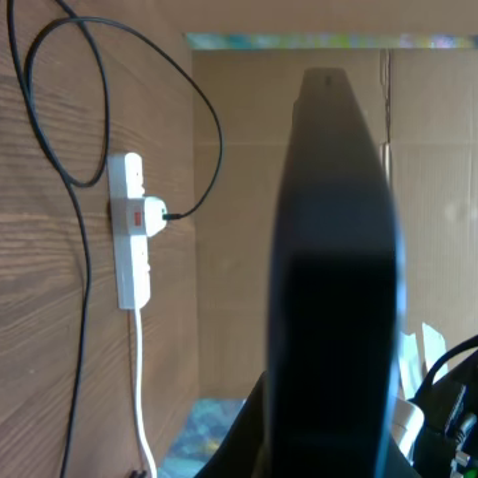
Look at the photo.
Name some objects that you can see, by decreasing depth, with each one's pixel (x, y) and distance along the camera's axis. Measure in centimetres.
- colorful painted sheet: [209, 422]; 103.7 cm
- brown cardboard panel: [234, 229]; 99.8 cm
- brown cardboard panel: [254, 94]; 97.0 cm
- white power plug: [136, 218]; 53.7 cm

